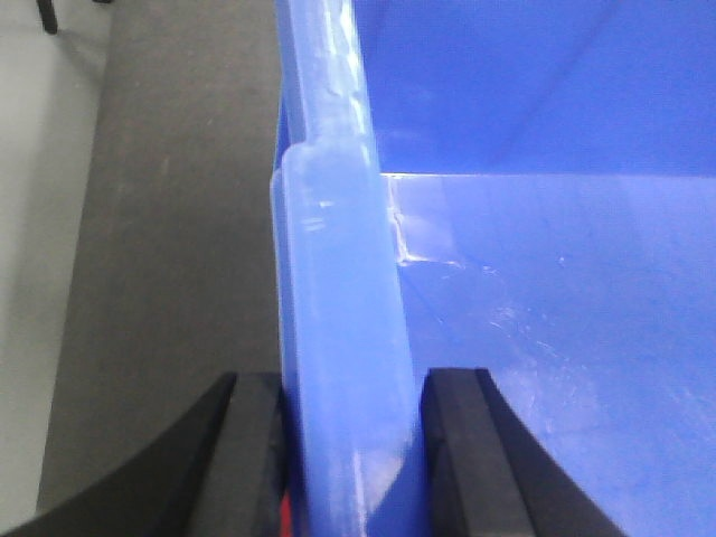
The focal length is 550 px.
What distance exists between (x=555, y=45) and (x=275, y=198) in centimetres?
18.0

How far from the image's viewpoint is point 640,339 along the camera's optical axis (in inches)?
12.28

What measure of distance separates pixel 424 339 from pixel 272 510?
22.3cm

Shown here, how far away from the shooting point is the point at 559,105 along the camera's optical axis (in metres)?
0.275

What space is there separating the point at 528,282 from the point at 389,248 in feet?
0.761

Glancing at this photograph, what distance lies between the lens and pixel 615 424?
0.289 meters

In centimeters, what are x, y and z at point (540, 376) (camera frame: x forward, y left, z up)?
(29.3, -10.3, -6.9)

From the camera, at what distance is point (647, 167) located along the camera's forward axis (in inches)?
13.37

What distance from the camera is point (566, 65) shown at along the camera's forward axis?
0.247 meters

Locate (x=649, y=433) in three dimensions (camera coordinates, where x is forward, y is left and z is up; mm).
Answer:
(291, -159, -98)

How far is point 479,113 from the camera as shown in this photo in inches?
10.79

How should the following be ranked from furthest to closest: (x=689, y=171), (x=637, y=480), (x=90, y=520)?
(x=689, y=171) → (x=637, y=480) → (x=90, y=520)

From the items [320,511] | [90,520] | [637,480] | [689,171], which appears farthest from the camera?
[689,171]

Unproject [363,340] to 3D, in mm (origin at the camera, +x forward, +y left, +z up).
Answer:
(95, -3, -16)

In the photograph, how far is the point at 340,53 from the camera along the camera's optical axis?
0.388 ft

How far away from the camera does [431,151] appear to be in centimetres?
30.5

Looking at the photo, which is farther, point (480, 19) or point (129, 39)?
point (129, 39)

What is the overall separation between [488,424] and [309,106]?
0.069 metres

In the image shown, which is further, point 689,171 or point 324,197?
point 689,171

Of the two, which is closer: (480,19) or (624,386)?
(480,19)

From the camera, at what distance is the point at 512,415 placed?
9.0 centimetres

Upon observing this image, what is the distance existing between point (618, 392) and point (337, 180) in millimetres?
256
